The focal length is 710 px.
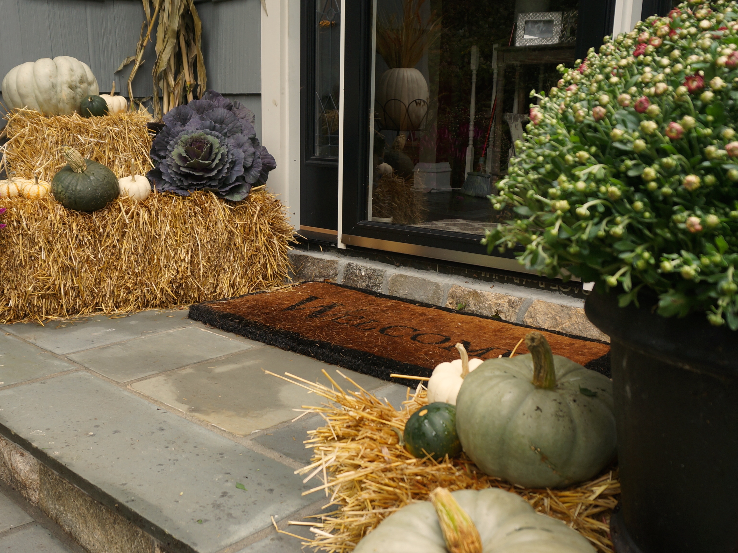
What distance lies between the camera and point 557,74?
273 cm

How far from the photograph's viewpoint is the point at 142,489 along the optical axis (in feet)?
4.64

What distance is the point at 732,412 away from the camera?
2.49 ft

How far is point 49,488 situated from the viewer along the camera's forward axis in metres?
1.61

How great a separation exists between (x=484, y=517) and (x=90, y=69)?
336 cm

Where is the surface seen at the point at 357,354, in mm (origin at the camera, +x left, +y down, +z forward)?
(40, 244, 2190)

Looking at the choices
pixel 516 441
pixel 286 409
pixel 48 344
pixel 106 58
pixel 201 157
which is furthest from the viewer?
pixel 106 58

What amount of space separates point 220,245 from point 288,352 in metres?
0.82

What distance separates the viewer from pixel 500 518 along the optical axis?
3.08 feet

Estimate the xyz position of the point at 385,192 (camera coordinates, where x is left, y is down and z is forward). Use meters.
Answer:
(-0.07, -0.37, 3.19)

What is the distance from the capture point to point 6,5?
10.7 feet

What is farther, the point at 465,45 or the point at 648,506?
the point at 465,45

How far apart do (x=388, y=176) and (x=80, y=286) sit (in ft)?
4.60

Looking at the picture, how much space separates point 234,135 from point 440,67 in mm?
927

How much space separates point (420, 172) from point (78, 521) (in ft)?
7.06

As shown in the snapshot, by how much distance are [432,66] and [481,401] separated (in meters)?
2.23

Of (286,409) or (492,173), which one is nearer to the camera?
(286,409)

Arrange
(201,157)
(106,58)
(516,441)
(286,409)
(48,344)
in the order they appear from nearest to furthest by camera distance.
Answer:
(516,441) < (286,409) < (48,344) < (201,157) < (106,58)

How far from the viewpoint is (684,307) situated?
0.73 m

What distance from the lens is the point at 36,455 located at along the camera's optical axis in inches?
63.3

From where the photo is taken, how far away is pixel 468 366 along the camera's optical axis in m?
1.40

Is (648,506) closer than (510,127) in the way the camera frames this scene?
Yes

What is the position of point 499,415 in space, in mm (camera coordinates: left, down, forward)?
(-203, 219, 1127)
